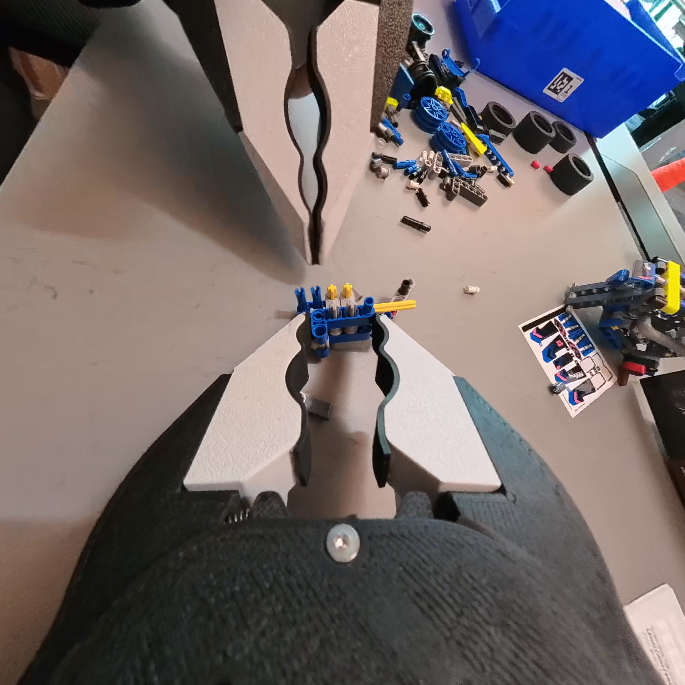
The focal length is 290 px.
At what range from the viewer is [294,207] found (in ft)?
0.45

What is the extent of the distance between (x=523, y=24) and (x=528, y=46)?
0.097ft

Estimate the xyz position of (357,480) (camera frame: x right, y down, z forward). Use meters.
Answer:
(0.007, 0.069, 0.145)

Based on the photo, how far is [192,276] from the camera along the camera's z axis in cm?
15.0

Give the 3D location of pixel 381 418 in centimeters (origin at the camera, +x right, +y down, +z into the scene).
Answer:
(1.1, 2.1, 7.8)

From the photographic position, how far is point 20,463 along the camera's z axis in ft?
0.34

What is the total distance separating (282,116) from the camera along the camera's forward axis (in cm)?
12.0

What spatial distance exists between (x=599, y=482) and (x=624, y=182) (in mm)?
491

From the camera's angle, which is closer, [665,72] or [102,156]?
[102,156]

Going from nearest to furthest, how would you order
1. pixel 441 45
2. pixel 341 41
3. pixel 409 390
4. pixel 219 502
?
pixel 219 502 < pixel 409 390 < pixel 341 41 < pixel 441 45

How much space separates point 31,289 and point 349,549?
0.16m

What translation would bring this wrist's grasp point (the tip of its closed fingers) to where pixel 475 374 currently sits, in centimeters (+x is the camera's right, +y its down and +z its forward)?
(9.1, 3.6, 4.6)

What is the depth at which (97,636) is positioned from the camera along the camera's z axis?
4.0cm

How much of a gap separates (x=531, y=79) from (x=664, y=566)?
0.55m

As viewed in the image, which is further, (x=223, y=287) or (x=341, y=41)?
(x=223, y=287)

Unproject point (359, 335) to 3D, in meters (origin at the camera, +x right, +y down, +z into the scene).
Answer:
(0.009, -0.004, 0.152)

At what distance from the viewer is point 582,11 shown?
323 mm

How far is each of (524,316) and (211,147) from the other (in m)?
0.26

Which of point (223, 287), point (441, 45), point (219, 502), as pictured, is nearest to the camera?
point (219, 502)

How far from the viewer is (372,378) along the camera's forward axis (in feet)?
0.55

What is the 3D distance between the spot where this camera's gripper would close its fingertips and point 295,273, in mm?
45

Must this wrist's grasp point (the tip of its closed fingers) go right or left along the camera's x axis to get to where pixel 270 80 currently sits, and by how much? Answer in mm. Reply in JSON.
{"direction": "left", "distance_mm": 29}

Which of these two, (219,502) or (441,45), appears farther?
(441,45)

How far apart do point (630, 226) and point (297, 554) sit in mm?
566

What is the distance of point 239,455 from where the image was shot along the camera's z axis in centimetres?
6.8

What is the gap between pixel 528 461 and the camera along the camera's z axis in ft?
0.22

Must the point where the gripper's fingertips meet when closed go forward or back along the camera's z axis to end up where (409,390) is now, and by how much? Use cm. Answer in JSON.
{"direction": "back", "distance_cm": 6.5}
